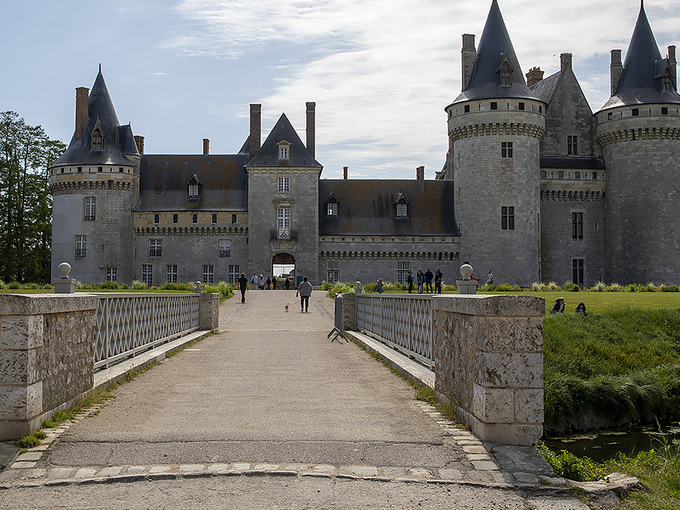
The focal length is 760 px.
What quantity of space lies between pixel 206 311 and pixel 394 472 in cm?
1431

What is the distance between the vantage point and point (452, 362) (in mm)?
7732

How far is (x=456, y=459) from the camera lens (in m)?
6.10

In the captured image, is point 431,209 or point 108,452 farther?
point 431,209

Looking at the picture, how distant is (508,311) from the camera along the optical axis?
20.8 feet

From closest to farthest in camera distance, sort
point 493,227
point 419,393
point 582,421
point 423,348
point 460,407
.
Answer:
point 460,407
point 419,393
point 423,348
point 582,421
point 493,227

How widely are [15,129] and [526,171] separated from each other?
114 ft

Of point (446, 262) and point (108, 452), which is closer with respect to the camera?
point (108, 452)

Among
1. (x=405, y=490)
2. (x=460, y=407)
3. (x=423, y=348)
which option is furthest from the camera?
(x=423, y=348)

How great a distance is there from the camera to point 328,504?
503 cm

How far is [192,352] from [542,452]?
8.63 m

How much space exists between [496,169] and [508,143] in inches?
67.9

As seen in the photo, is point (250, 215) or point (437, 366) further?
point (250, 215)

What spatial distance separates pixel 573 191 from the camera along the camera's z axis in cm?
5121

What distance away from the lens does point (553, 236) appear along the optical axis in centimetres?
5132

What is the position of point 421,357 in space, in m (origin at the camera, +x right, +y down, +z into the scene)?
(1.18, 1.49, 11.36)

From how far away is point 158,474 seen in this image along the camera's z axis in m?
5.51

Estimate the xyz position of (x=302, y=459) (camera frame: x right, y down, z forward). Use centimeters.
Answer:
(-30, 159, 599)

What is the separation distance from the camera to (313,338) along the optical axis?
17557 mm

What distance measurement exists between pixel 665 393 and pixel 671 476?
35.8ft

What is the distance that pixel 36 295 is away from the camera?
244 inches

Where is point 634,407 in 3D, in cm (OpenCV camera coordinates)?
(571, 296, 1553)

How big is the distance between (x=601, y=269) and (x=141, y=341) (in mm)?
43778
